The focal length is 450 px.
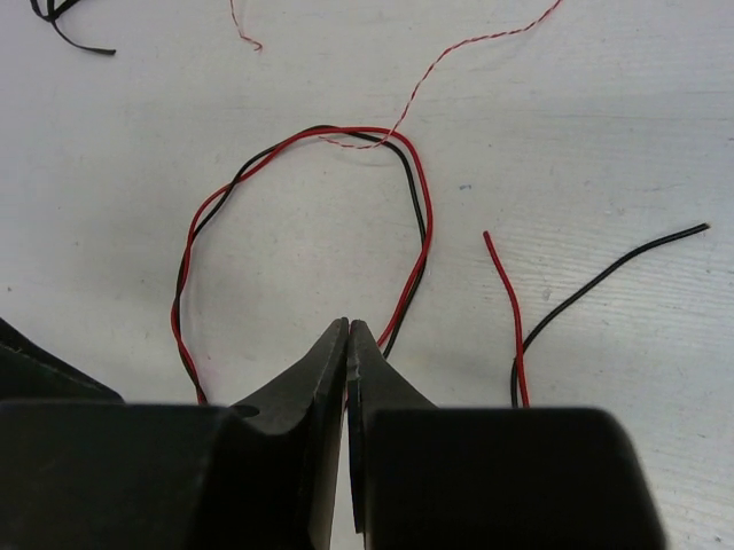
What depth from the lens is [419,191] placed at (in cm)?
27.8

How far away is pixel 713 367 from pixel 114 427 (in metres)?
0.254

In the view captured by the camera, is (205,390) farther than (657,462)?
Yes

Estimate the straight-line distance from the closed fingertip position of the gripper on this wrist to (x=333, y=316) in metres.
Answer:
0.144

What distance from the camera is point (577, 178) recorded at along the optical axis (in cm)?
24.1

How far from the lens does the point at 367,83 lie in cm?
30.0

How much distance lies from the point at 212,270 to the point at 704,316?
0.305 metres

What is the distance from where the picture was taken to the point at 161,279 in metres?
0.358

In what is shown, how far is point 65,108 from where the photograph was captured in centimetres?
43.4

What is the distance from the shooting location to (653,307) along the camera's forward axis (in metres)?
0.221

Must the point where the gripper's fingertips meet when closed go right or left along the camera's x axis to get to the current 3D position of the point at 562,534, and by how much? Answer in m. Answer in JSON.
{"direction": "right", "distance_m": 0.019}

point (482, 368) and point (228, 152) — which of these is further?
point (228, 152)

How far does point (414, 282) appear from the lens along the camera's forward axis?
270mm

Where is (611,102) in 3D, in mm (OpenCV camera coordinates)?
(131, -96, 238)

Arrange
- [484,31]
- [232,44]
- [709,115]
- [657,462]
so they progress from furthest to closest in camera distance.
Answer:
[232,44] > [484,31] > [709,115] > [657,462]

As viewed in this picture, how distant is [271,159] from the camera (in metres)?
0.326

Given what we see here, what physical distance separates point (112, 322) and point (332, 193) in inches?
8.86

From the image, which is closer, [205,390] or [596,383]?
[596,383]

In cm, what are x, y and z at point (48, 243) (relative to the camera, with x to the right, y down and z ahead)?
(-30.4, -3.7, 42.3)

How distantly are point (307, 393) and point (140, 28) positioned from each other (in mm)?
447

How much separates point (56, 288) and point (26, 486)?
0.464 m

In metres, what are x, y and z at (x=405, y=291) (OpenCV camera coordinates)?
(0.023, 0.006, 0.271)

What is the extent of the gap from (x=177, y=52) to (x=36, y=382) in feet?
1.033

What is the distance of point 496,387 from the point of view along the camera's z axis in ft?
0.810

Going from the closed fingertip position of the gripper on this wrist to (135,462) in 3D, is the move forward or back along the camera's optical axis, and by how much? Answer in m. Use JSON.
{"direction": "back", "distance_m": 0.117}

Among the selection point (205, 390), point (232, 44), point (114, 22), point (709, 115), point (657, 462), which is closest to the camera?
point (657, 462)

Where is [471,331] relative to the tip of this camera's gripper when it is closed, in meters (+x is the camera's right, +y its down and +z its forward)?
(0.066, 0.012, 0.106)
